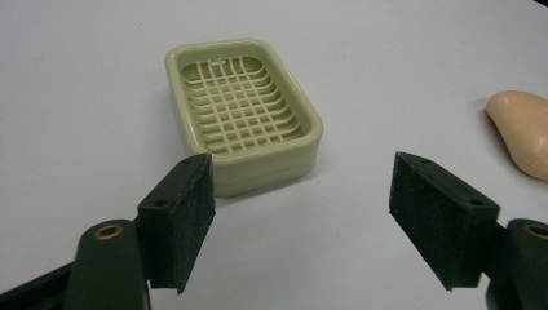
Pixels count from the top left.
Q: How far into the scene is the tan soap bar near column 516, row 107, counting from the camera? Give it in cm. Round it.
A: 23cm
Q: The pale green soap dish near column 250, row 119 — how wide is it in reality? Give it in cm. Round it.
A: 9cm
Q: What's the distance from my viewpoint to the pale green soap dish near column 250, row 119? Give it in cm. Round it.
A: 20cm
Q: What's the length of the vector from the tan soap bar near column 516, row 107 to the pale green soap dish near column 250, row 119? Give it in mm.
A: 219mm
